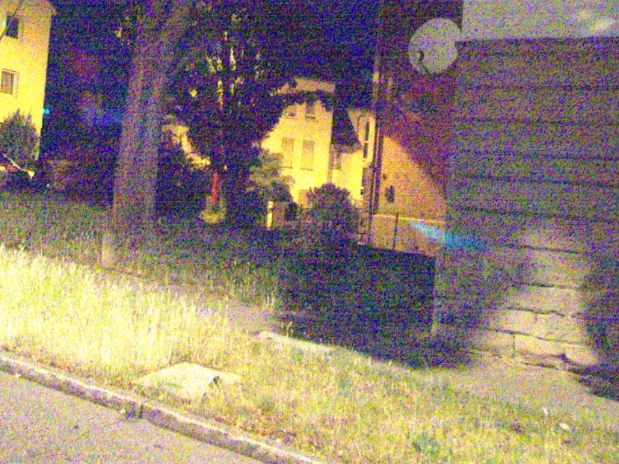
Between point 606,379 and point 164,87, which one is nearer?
point 606,379

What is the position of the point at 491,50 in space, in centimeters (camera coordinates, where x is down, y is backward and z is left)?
(-171, -746, -174)

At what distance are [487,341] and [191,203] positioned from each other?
1507cm

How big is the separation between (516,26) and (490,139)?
42.5 inches

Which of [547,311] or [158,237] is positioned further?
[158,237]

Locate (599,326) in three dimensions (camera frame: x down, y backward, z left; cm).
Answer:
(79, -717, -253)

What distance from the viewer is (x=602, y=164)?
7161 mm

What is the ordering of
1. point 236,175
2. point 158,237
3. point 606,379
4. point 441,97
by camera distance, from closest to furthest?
point 606,379 < point 158,237 < point 441,97 < point 236,175

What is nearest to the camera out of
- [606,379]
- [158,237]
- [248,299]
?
[606,379]

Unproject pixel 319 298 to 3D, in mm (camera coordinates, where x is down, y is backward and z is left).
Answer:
(749, -9007, -89)

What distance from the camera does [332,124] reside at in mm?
43182

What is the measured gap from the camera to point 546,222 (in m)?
7.34

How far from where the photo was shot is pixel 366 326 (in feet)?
26.9

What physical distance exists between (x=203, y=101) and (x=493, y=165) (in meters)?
14.9

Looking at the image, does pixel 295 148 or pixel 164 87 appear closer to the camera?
pixel 164 87

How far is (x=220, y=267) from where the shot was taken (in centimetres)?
1021

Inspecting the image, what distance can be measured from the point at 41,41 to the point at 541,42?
33.2 metres

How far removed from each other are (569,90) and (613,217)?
1.17 metres

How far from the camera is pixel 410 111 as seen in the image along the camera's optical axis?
21.9m

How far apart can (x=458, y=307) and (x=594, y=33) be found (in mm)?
2751

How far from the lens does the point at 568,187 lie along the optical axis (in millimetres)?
7280

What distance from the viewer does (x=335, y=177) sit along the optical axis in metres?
44.5

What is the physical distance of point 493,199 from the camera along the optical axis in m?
7.49
